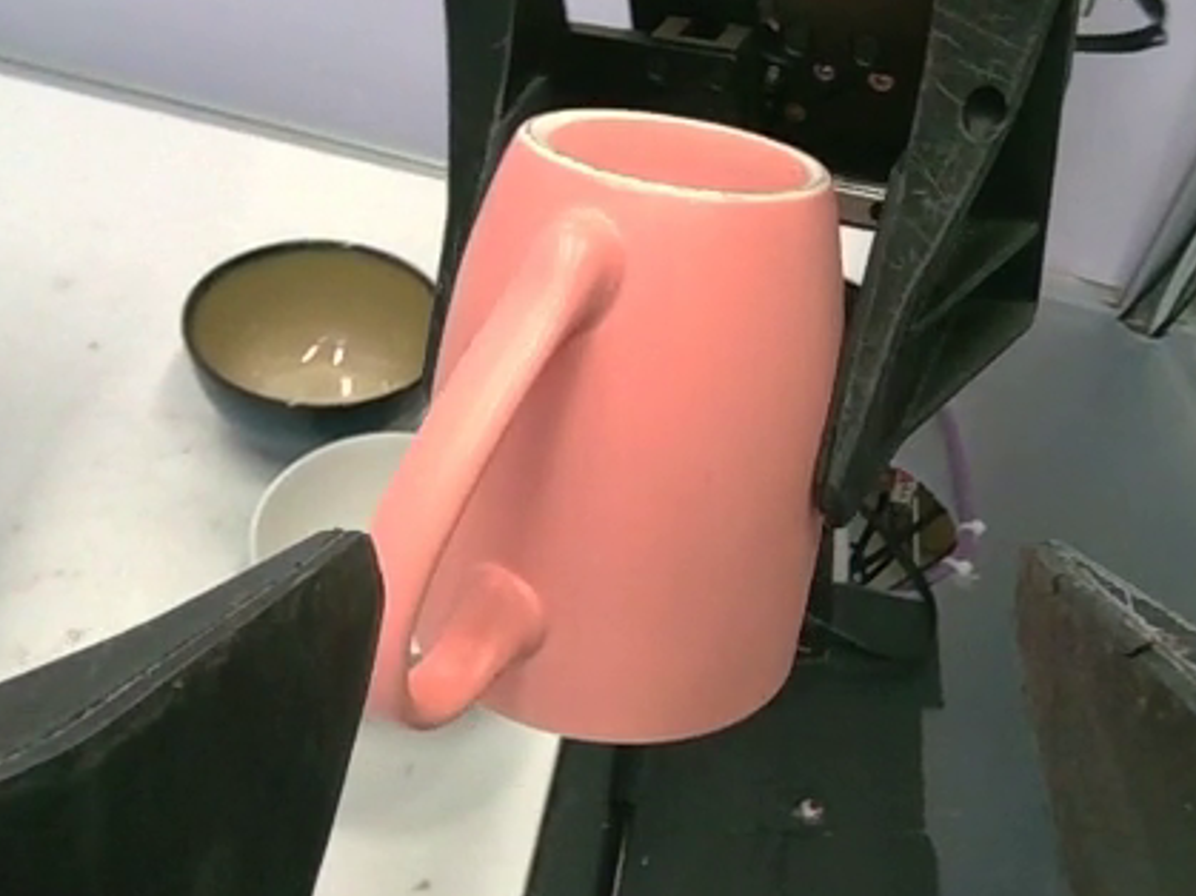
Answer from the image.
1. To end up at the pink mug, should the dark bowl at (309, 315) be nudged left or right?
right
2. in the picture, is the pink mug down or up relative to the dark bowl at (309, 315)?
down
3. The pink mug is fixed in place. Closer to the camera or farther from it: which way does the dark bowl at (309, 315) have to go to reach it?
closer
